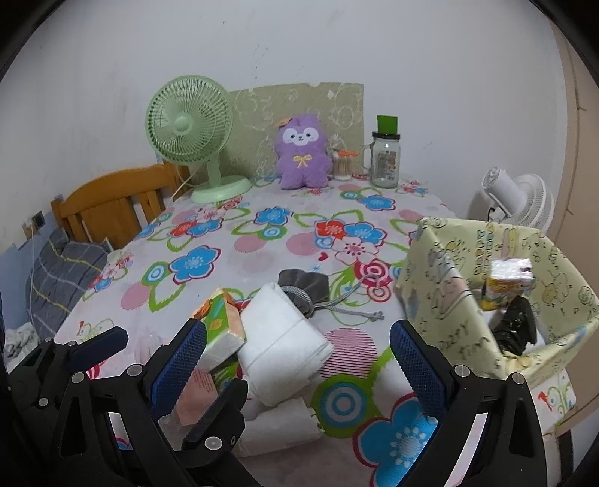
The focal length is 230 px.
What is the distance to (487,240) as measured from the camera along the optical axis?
185mm

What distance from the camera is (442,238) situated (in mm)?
193

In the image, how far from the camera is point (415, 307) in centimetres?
18.9

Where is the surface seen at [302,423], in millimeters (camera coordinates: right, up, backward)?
(3, -116, -131)

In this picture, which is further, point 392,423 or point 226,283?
point 226,283

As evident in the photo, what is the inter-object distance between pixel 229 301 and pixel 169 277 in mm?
162

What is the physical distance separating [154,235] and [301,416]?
45.8 cm

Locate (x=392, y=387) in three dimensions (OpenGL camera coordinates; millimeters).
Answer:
(82, -112, -163)

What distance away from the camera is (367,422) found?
0.141 metres

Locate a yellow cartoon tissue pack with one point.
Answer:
(509, 283)

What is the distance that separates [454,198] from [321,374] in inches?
31.74

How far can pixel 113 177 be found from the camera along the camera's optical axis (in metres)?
0.642

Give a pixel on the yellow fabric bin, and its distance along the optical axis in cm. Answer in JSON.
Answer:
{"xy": [442, 285], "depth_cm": 13.8}

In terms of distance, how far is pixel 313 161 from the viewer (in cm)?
53.6

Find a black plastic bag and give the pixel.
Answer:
(519,326)

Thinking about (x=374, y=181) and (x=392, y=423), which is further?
(x=374, y=181)

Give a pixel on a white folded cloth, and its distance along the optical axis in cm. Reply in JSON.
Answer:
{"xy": [285, 339], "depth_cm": 16.8}

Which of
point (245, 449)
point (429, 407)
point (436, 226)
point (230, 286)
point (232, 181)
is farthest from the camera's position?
point (232, 181)

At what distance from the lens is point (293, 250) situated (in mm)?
343

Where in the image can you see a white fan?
(517, 199)

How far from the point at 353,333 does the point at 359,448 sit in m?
0.115

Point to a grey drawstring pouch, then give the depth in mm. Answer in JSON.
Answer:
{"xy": [303, 285], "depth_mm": 229}

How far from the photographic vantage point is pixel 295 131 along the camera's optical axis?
54.5 cm
